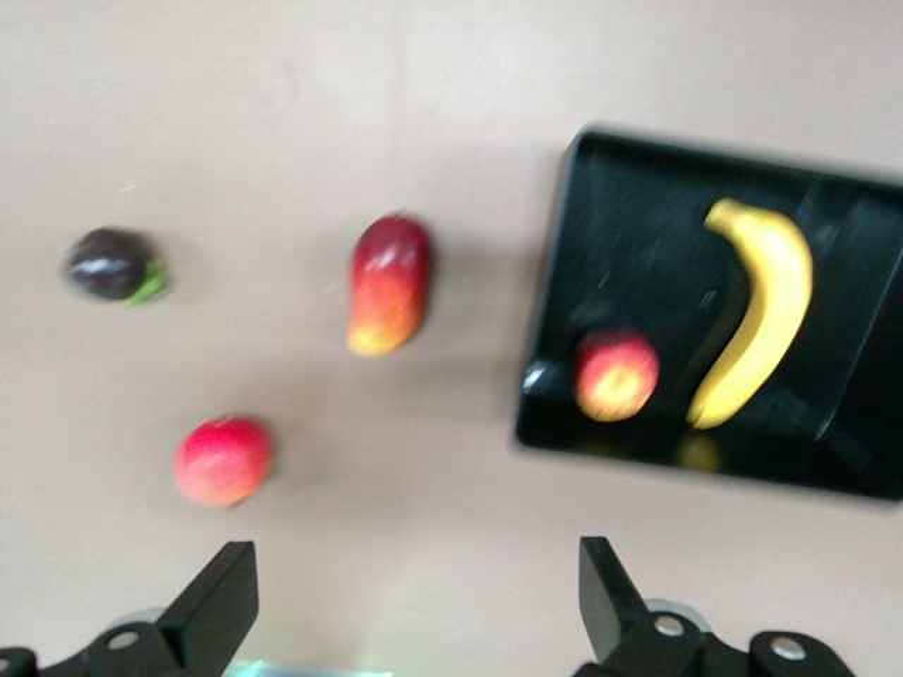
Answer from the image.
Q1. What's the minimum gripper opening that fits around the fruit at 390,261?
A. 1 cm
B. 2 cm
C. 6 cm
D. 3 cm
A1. C.

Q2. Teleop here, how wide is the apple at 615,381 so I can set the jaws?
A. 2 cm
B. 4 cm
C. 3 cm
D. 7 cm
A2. D.

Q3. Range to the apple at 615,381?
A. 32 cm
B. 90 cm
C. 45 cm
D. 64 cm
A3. C.

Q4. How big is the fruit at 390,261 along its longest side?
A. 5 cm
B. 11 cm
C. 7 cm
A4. B.

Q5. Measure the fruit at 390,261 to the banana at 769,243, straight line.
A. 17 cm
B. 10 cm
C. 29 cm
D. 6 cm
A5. C.

